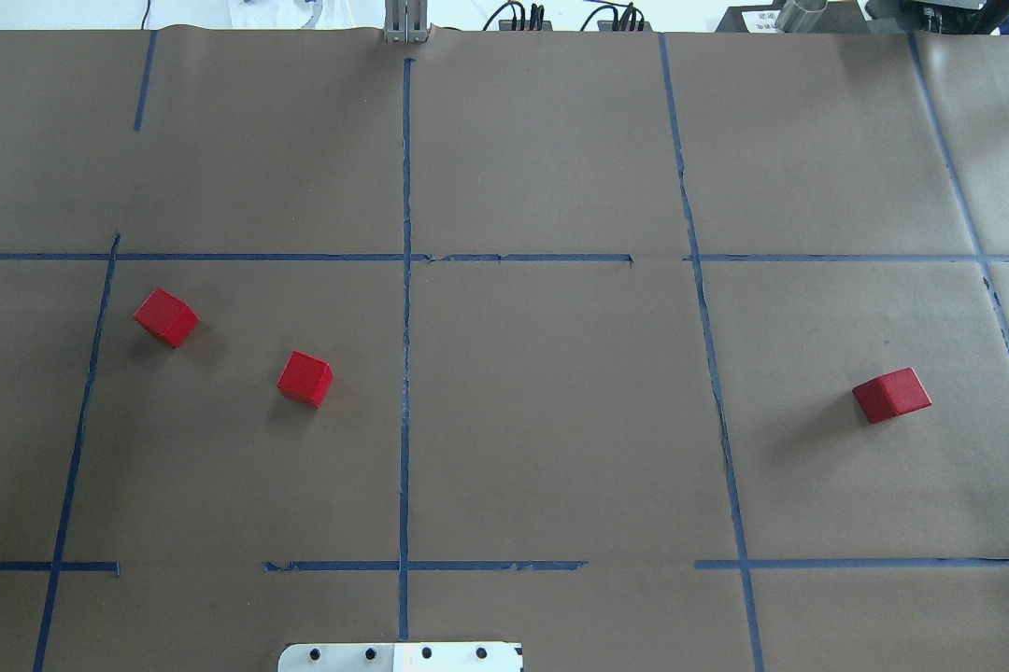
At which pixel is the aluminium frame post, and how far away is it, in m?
(405, 21), 0.994 m
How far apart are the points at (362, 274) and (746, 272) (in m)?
0.525
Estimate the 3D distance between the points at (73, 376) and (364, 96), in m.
0.571
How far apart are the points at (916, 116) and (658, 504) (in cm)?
73.5
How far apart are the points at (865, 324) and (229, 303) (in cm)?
84.3
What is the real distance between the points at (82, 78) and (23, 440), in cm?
55.5
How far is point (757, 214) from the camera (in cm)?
92.9
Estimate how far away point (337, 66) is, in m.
1.017
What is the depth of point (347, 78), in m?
1.008
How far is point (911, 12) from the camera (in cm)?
116.9
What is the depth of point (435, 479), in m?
0.790
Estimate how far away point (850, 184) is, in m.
0.942
